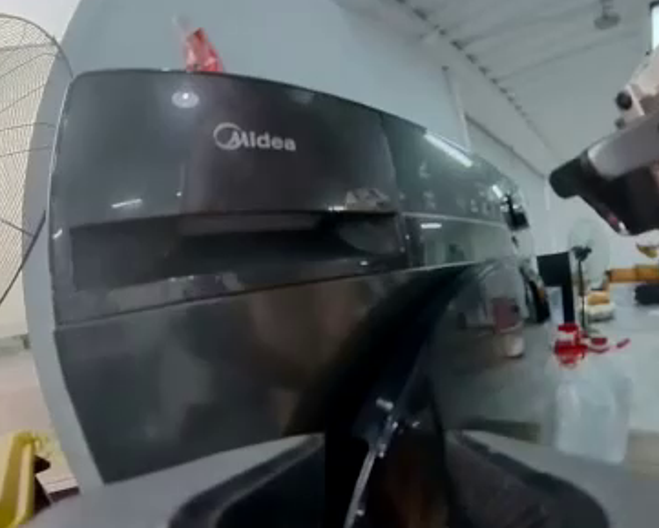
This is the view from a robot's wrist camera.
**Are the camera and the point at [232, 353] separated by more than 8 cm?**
yes

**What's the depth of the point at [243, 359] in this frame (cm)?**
Close to 11.9 cm.

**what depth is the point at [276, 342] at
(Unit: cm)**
Depth: 12.5 cm.

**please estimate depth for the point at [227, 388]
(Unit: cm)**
That's 11.3 cm.

